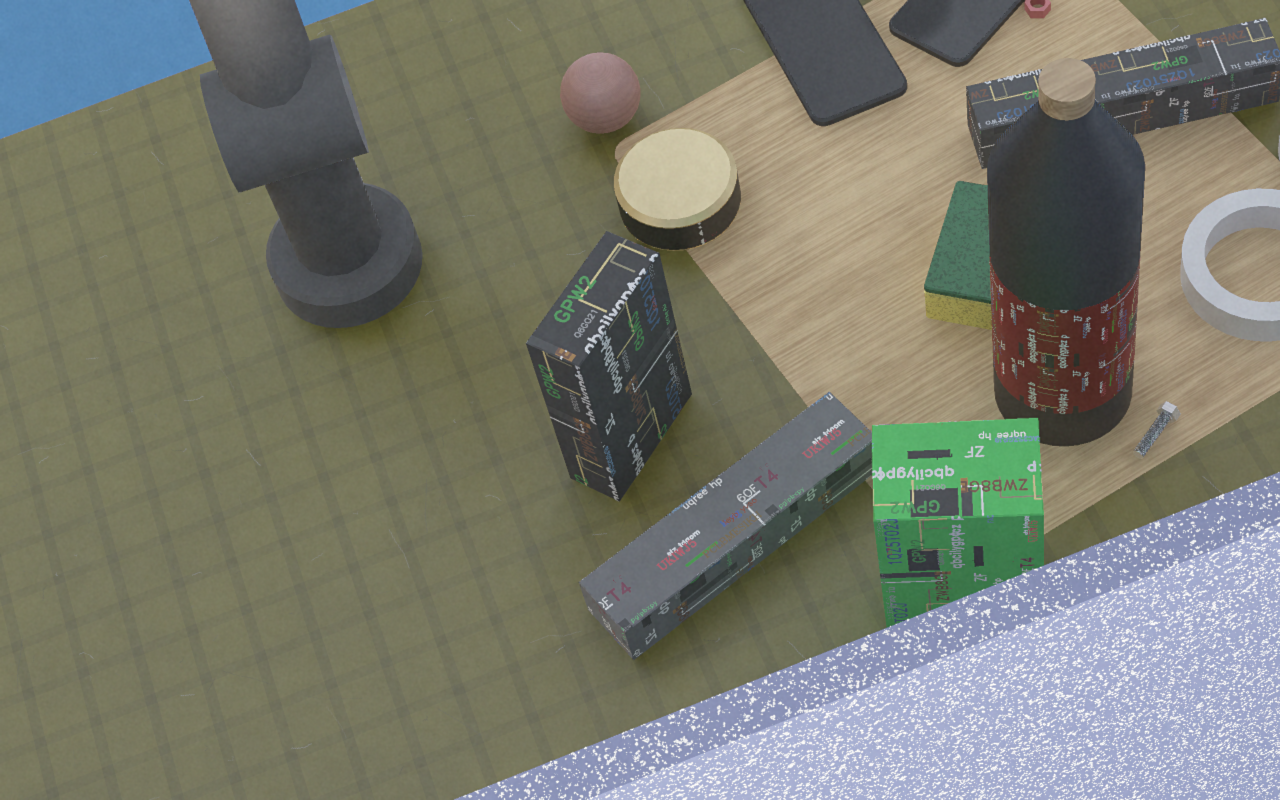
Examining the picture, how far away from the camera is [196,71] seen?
1.800 metres

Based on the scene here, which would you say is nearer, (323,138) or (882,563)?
(882,563)

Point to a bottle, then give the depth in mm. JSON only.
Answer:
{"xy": [1065, 260], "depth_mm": 1354}

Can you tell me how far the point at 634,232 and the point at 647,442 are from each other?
17.3cm

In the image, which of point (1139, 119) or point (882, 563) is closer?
point (882, 563)

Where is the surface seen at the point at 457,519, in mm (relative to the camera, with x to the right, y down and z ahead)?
(-118, 78, 1561)

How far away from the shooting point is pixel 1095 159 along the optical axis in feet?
4.304

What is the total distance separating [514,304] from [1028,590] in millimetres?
782

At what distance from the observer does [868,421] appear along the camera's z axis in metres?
1.556

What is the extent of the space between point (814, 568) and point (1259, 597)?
563 millimetres

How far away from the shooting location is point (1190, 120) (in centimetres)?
164.4

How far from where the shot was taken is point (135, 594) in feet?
5.137

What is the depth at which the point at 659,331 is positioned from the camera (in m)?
1.498

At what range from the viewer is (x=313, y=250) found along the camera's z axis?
1.613 m

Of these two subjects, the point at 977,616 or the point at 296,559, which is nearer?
the point at 977,616

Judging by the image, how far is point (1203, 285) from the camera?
1547 mm

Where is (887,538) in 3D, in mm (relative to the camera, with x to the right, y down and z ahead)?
(139, 78, 1349)

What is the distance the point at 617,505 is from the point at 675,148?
0.265 meters
